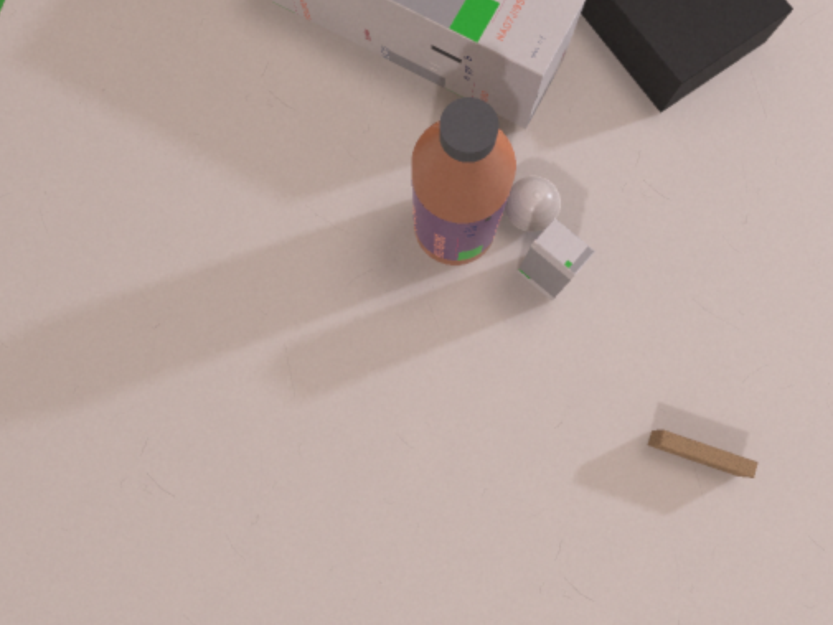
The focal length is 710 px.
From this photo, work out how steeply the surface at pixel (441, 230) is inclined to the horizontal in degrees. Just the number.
90

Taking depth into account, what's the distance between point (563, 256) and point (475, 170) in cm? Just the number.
9.2

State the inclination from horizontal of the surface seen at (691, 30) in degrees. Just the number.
0

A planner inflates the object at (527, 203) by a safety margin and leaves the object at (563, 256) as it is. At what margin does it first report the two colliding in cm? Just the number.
1.0

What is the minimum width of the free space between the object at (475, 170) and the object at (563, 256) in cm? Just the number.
2.7

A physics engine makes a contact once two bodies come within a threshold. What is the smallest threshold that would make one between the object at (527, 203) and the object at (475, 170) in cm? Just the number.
0.6

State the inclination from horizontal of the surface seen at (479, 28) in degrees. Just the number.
0

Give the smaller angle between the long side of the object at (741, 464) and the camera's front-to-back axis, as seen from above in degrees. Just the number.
67

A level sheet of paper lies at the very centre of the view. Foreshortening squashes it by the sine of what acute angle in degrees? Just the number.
80

